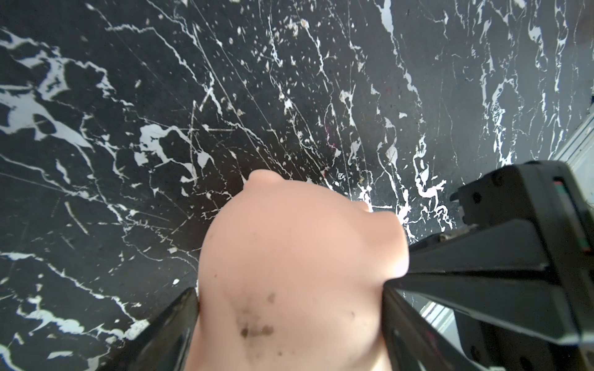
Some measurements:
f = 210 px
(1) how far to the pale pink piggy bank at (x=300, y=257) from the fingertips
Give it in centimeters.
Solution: 2.5
